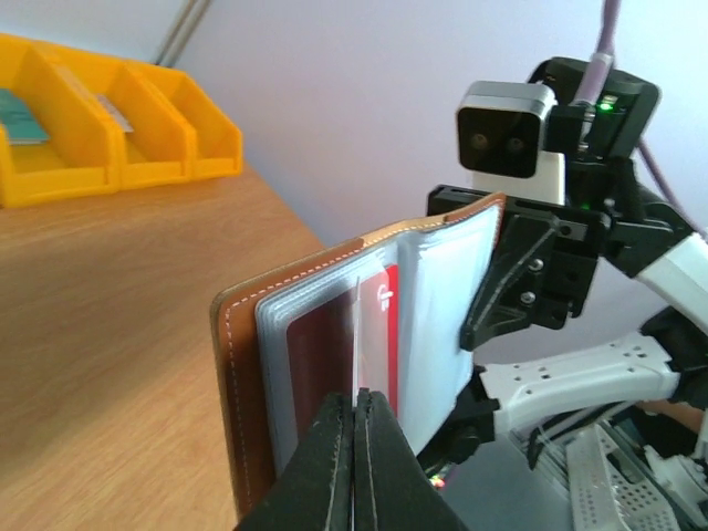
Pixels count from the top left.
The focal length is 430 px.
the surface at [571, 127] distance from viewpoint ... 206 millimetres
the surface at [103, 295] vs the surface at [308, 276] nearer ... the surface at [308, 276]
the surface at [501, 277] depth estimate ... 207 millimetres
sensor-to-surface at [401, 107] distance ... 732 millimetres
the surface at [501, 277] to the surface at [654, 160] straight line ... 558 millimetres
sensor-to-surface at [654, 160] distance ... 608 millimetres
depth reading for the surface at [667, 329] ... 465 millimetres
